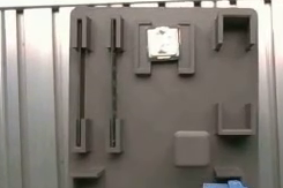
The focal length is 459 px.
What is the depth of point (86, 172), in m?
0.47
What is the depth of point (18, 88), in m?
0.51
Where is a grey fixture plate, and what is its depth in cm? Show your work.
Pixel: (165, 104)
Edge pixels: (69, 107), (258, 107)
Span in the image = 258 - 69 = 189 px
Real span ≈ 20.2 cm
Distance from the camera = focal length · real span / span in the image = 459 · 20.2 / 189 = 49.1 cm
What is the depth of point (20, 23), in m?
0.51
